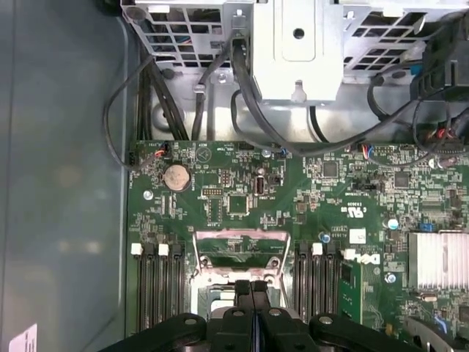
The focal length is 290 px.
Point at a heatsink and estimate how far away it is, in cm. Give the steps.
Pixel: (438, 256)
Edge pixels: (438, 232), (438, 288)
Size in the image = 288 - 232 = 56 px
True size ≈ 4.3 cm
Depth = focal length · true size / size in the image = 290 · 4.3 / 56 = 22.3 cm
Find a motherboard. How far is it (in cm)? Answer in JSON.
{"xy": [355, 238], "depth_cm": 23.2}
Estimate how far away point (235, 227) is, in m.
0.232
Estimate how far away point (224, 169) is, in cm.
23.4
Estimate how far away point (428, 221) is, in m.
0.232
